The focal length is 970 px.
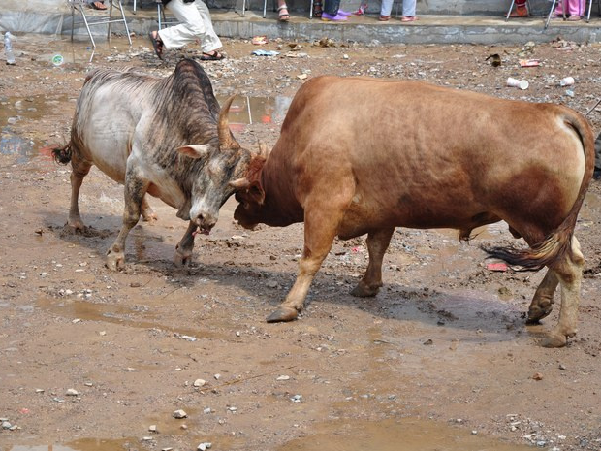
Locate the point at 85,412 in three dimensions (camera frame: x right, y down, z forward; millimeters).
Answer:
(-1094, 953, 4943)

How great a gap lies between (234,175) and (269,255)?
1212 mm

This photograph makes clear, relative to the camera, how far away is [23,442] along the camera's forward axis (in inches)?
183

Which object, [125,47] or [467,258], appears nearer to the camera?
[467,258]

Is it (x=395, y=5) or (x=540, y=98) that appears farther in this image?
(x=395, y=5)

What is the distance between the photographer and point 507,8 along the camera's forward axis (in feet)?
50.9

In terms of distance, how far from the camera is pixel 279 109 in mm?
11624

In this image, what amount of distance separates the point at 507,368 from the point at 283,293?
5.85 ft

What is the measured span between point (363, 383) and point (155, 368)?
1.17 metres

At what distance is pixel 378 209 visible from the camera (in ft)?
20.1

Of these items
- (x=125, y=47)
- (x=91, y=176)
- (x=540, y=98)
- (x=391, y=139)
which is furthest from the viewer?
(x=125, y=47)

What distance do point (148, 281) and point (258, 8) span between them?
9619 mm

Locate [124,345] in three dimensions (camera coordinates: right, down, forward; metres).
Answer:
(-1.05, 0.71, 5.76)

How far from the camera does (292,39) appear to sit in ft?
49.0

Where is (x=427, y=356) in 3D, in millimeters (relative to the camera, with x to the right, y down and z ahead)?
(752, 778, 5782)

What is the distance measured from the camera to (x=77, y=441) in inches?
185

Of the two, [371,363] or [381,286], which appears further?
[381,286]

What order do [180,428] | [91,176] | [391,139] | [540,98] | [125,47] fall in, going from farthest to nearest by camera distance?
1. [125,47]
2. [540,98]
3. [91,176]
4. [391,139]
5. [180,428]

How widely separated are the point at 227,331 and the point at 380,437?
1.58 meters

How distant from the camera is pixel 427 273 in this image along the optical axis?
7178 millimetres

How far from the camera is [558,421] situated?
4.98 meters

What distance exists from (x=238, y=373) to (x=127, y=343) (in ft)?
2.57

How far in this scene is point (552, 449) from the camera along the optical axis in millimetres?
4707
